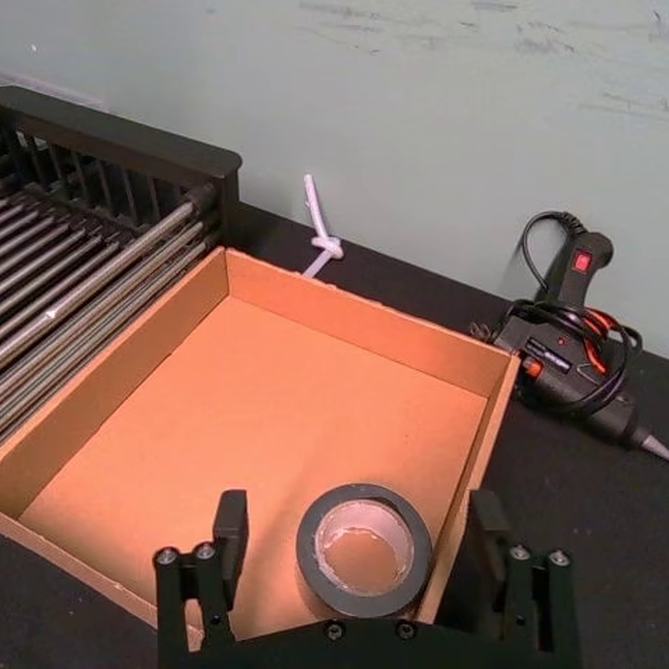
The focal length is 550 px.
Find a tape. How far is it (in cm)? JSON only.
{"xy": [361, 540], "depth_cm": 26.7}
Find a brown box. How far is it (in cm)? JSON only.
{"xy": [275, 383], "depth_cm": 33.2}
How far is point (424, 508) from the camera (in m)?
0.280
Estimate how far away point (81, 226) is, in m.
0.409
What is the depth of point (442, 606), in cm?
24.8
